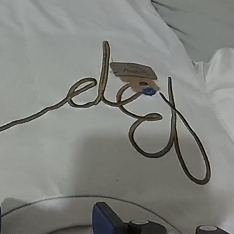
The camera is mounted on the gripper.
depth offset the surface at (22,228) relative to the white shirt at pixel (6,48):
-11.2 cm
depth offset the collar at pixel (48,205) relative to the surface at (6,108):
-4.4 cm
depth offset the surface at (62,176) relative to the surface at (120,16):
-19.6 cm
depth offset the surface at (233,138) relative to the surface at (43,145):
10.1 cm
